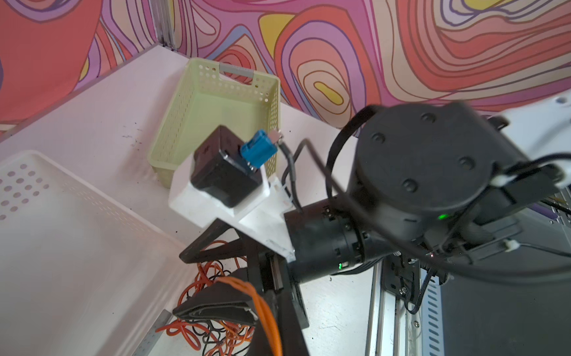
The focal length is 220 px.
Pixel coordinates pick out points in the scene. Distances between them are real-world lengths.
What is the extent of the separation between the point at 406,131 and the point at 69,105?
625 mm

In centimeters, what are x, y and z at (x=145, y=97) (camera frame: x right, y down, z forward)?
(-33.1, -17.8, 50.9)

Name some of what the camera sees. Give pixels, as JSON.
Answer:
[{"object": "orange cable", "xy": [267, 323]}]

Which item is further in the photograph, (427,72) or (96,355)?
(427,72)

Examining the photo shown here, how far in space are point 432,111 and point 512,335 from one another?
0.549 metres

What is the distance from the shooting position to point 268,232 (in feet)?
0.483

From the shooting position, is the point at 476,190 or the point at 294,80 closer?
the point at 476,190

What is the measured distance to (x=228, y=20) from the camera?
1.914 feet

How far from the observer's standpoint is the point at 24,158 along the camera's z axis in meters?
0.289

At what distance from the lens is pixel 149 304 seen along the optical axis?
11.93 inches

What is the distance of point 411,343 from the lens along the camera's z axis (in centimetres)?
37.1

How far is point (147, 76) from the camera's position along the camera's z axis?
549 millimetres

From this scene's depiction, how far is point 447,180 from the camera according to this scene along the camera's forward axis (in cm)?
10.5

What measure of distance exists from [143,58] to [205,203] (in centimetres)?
65.6

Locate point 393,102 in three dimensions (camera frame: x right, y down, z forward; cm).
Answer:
(27.8, -18.3, 58.8)

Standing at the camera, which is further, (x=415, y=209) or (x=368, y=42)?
(x=368, y=42)

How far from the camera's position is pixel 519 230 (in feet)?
0.537

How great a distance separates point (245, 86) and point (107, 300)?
1.551ft
